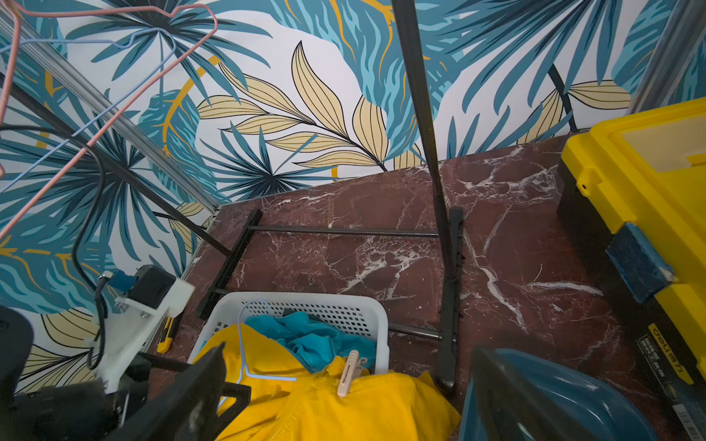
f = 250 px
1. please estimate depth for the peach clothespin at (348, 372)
316 millimetres
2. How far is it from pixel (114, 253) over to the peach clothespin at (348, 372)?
722 millimetres
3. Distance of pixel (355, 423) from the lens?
278 millimetres
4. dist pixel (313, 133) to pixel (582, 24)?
563 millimetres
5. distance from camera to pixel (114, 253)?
665 millimetres
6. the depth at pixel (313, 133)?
665 millimetres
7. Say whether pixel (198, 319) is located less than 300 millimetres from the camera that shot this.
no
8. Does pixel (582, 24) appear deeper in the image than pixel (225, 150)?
no
